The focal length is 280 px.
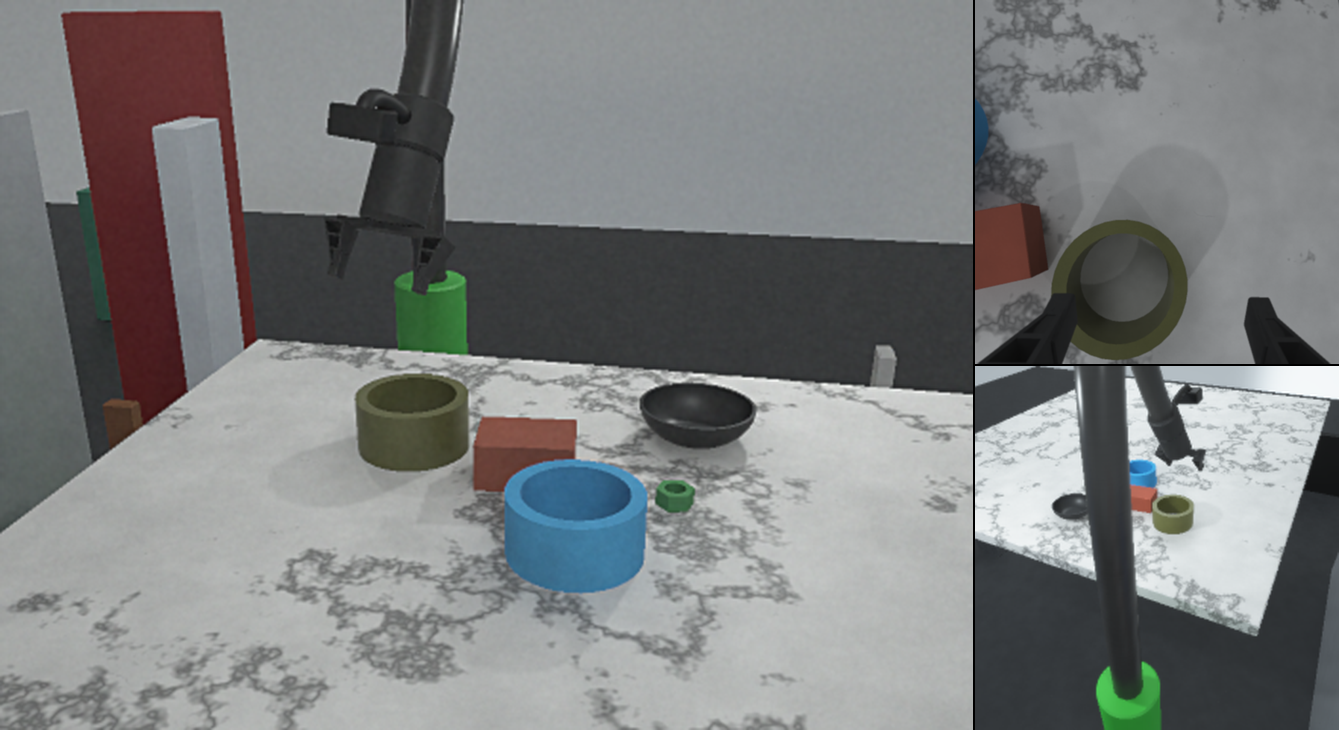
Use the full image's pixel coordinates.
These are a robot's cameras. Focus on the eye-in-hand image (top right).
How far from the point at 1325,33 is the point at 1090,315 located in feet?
1.209

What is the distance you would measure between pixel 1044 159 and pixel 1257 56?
9.33 inches

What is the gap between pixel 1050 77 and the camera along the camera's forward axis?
0.908 ft

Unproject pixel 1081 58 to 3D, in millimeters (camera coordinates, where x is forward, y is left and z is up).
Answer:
(282, 72, 119)

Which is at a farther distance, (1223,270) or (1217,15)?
(1217,15)

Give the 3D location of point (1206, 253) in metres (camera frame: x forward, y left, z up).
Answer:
(0.260, -0.046, -0.066)

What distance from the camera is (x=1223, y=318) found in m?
0.252

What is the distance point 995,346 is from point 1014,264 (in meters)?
0.084

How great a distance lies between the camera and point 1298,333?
0.831 ft

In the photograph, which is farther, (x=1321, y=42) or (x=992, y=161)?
(x=1321, y=42)

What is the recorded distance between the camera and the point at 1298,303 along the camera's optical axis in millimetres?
257

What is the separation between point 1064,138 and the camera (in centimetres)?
26.9

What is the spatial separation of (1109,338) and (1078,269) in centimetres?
6.0

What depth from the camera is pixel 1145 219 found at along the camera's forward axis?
262mm

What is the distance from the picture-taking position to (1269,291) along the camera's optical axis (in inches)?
10.14

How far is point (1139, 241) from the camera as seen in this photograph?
0.258 metres

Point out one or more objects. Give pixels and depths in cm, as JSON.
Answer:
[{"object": "block", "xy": [988, 249], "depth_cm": 21.3}]
